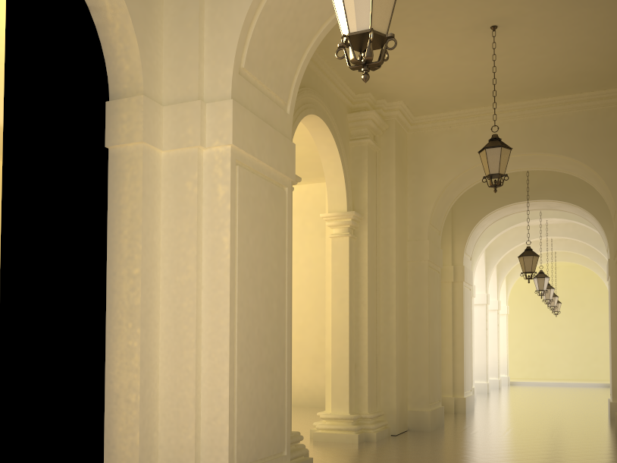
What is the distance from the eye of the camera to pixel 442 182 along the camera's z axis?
46.8 feet

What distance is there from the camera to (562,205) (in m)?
18.0

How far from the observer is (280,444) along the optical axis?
270 inches

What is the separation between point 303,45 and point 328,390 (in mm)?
7148

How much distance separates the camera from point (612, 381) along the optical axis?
53.7ft

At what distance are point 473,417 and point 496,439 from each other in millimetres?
4115

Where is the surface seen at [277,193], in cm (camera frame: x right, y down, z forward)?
(-34, -40, 725)

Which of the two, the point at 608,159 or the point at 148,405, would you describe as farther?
the point at 608,159

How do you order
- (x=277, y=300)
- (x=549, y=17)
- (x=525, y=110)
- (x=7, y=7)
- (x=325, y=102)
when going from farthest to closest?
(x=525, y=110), (x=325, y=102), (x=549, y=17), (x=277, y=300), (x=7, y=7)

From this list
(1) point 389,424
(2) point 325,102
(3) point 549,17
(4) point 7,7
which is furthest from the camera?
(1) point 389,424

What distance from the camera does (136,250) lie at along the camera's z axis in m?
6.10

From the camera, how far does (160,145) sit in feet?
21.2

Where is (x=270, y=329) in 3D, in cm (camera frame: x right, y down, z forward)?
(-39, 102, 686)

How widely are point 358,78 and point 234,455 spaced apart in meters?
8.31

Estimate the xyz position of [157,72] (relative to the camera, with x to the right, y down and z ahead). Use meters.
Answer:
(-1.45, -1.50, 6.58)

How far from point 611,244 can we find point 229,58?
13.5 meters

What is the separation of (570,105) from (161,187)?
9.72 m

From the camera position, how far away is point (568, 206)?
58.7 feet

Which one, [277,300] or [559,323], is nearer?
[277,300]

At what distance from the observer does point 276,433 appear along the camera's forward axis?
679 cm

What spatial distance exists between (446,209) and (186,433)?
10543 millimetres

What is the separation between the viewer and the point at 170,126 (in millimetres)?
6486

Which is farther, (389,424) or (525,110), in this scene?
(525,110)
